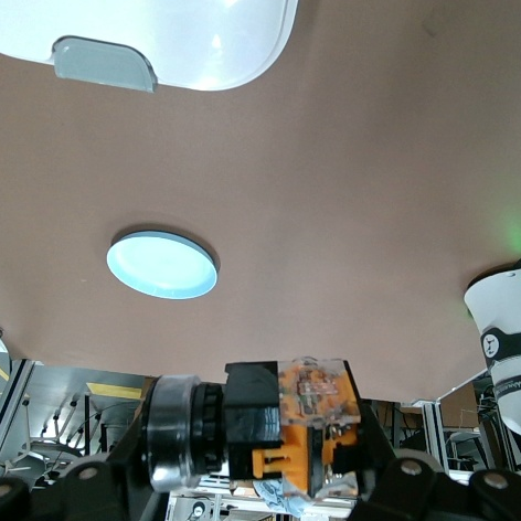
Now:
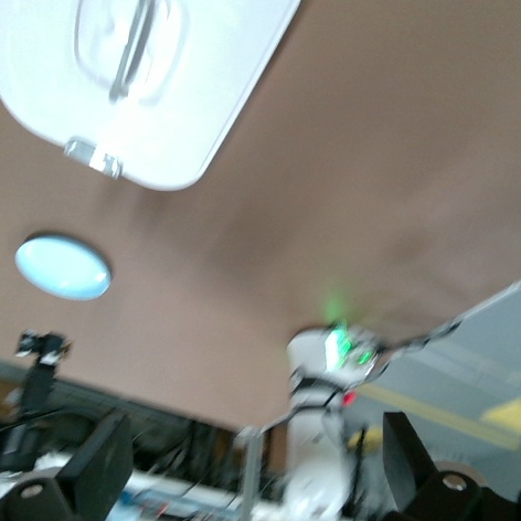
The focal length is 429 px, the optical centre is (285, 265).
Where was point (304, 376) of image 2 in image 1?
[504, 334]
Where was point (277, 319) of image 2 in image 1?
[441, 267]
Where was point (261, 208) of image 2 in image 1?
[392, 103]
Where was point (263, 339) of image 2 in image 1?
[425, 296]
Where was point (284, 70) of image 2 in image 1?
out of view
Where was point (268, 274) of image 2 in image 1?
[420, 206]
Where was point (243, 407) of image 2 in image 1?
[411, 379]
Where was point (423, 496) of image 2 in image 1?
on the gripper
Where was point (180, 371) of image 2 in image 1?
[328, 353]
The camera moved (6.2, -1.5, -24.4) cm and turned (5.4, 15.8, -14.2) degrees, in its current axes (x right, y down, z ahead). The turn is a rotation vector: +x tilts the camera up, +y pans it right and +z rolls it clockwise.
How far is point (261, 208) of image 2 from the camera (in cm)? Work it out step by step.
In image 1: (392, 103)
Lens distortion: small
Corrected for the turn = (392, 103) rotated by (-5.4, -15.8, 14.2) degrees = (300, 168)
Parallax in y = 168 - 208 = -40 px
Pixels from centre = 168 - 265 = -97 px
Depth = (focal length * move down - pixels from centre * move ahead) / parallax = (429 * (-1.5) - (-97) * (-24.4)) / (-40) = (-643.5 - 2366.8) / (-40) = -3010.3 / (-40) = 75.3 cm
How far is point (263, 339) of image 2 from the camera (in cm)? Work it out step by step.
In image 1: (425, 296)
Lens distortion: small
Corrected for the turn = (425, 296) rotated by (-5.4, -15.8, 14.2) degrees = (288, 353)
Parallax in x = 288 - 263 = 25 px
Pixels from centre = 288 - 285 = 3 px
Depth = (focal length * move right - pixels from centre * move ahead) / parallax = (429 * 6.2 - 3 * (-24.4)) / 25 = (2659.8 - (-73.2)) / 25 = 2733 / 25 = 109.3 cm
